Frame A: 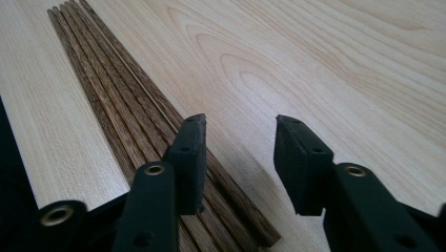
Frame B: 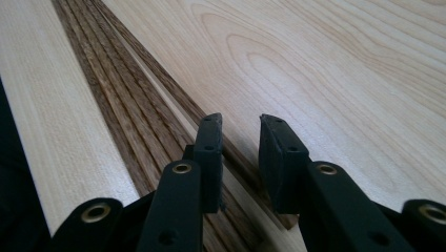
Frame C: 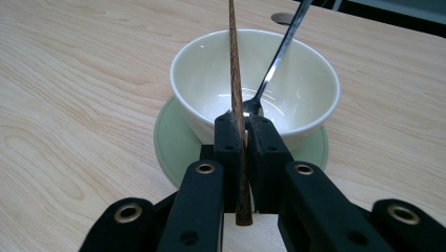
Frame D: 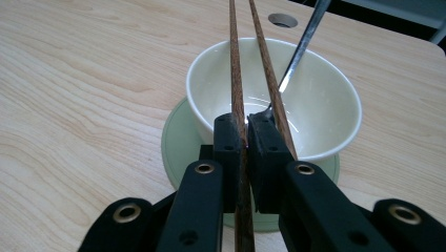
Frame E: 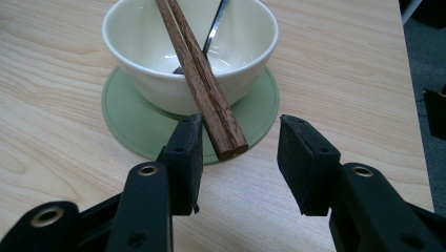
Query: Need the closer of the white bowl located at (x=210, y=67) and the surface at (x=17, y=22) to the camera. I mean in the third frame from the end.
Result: It looks like the white bowl located at (x=210, y=67) is nearer.
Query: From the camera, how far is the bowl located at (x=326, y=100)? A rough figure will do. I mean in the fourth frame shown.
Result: Depth: 19 centimeters.
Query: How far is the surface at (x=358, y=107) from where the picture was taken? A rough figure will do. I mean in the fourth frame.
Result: That's 15 centimeters.
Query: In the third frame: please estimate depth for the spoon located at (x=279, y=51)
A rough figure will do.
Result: About 20 centimeters.
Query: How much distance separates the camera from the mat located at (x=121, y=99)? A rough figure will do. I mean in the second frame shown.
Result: Roughly 14 centimeters from the viewpoint.
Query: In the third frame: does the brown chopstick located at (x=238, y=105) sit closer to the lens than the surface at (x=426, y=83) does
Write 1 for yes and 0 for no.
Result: 1
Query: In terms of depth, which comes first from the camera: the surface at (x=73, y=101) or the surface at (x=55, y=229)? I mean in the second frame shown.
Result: Should be the surface at (x=55, y=229).
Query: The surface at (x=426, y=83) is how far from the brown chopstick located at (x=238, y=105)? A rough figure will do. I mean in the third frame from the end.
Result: I get 30 centimeters.
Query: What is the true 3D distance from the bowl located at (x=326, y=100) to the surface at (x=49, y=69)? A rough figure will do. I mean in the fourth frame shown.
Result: Best guess: 29 centimeters.
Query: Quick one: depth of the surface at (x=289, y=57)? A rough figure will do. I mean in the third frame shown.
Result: 20 centimeters or so.
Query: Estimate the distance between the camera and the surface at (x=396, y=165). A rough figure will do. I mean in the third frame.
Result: That's 20 centimeters.
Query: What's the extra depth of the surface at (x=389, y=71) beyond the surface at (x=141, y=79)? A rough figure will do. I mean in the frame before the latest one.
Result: Just about 6 centimeters.
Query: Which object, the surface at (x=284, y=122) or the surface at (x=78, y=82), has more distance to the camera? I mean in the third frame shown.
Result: The surface at (x=78, y=82).
